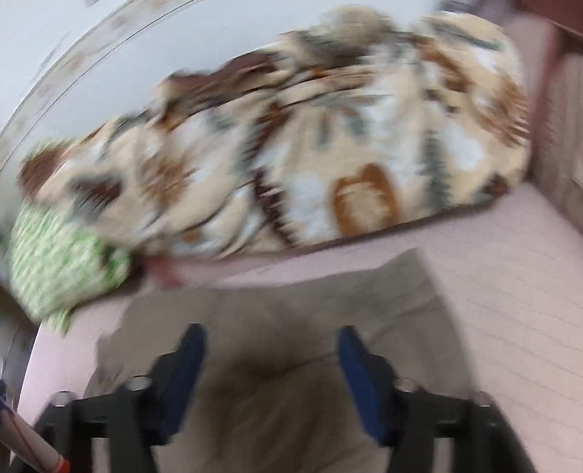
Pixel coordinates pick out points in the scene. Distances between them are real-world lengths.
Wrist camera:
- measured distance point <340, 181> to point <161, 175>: 0.303 meters
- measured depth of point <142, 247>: 0.439 meters
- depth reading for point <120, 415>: 0.055 meters
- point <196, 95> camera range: 0.459 meters
